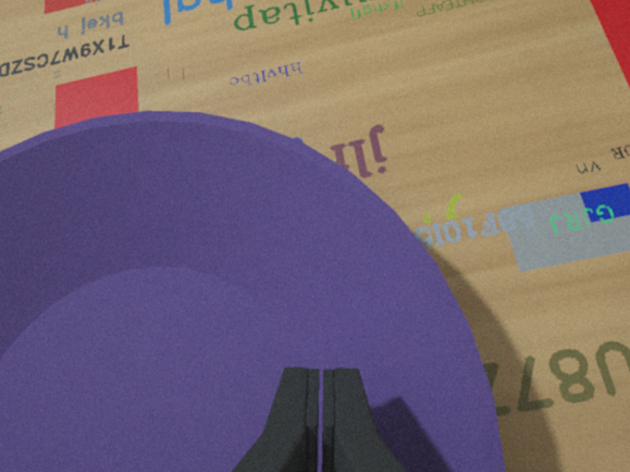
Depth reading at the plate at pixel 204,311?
~12.7cm.
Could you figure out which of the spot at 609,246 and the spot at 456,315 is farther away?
The spot at 609,246.
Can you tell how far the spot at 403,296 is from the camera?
~10.5cm.
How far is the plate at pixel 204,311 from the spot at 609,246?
~10.0cm.
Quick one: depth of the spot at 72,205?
~13.2cm.
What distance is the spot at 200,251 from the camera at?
~13.0cm.
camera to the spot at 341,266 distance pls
~11.5cm.
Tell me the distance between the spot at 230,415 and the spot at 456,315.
~5.7cm.
